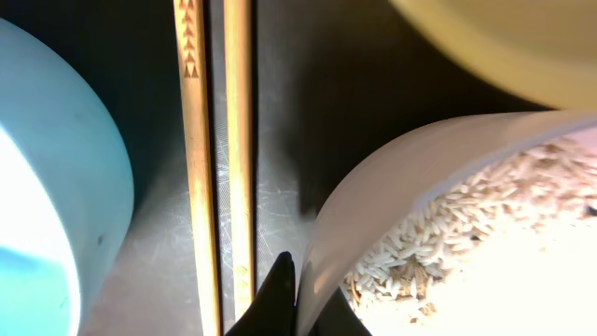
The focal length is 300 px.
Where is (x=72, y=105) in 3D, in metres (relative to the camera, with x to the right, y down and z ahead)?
(-0.062, -0.017, 0.084)

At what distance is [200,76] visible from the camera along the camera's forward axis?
0.094 m

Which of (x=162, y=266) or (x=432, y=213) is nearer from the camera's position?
(x=432, y=213)

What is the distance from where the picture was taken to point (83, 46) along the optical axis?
0.310ft

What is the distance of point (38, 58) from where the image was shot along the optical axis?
8.5 cm

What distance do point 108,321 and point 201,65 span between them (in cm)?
12.6

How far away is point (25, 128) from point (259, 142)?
6.1 cm

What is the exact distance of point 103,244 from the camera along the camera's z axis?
8.3 cm

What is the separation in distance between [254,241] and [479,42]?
0.332 feet

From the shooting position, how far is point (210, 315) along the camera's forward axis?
0.130m

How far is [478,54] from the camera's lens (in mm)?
90

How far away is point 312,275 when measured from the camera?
7.4 cm

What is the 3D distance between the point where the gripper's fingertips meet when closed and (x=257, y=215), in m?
0.030

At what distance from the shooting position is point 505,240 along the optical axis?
9.5 cm

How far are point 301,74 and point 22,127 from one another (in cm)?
7.1

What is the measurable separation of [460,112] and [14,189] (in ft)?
0.523

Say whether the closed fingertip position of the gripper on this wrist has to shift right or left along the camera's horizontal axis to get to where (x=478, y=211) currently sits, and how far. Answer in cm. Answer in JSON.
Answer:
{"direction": "right", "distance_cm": 5.7}

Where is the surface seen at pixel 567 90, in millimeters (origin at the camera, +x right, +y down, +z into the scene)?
(83, -23, 91)

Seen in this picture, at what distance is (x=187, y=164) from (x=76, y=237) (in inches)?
1.73

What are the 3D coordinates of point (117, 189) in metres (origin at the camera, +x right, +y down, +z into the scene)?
(-0.055, 0.007, 0.093)

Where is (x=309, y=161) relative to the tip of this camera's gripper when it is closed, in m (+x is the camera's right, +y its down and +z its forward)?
(0.005, -0.037, 0.011)

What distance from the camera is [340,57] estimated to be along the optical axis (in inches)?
3.65

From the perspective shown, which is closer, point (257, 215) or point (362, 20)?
point (362, 20)

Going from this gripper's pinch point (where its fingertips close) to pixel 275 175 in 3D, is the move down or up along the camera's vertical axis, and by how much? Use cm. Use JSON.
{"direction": "up", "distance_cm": 3.2}

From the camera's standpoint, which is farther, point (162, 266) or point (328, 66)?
point (162, 266)

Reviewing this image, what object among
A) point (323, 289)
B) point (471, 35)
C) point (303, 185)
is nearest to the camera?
point (323, 289)

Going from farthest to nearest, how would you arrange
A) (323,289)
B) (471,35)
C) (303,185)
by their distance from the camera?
(303,185), (471,35), (323,289)
